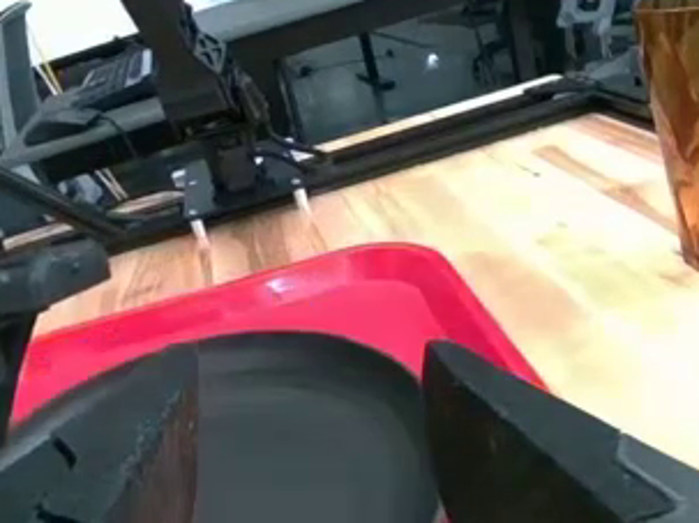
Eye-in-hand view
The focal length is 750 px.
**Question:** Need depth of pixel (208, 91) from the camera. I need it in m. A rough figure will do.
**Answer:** 0.68 m

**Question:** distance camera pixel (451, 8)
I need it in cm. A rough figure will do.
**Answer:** 117 cm

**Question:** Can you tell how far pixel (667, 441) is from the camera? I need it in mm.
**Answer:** 356 mm

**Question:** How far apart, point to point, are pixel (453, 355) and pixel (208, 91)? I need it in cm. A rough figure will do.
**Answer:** 62 cm

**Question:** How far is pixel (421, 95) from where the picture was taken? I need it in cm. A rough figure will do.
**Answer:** 350 cm

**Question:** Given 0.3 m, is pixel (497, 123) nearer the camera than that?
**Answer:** no

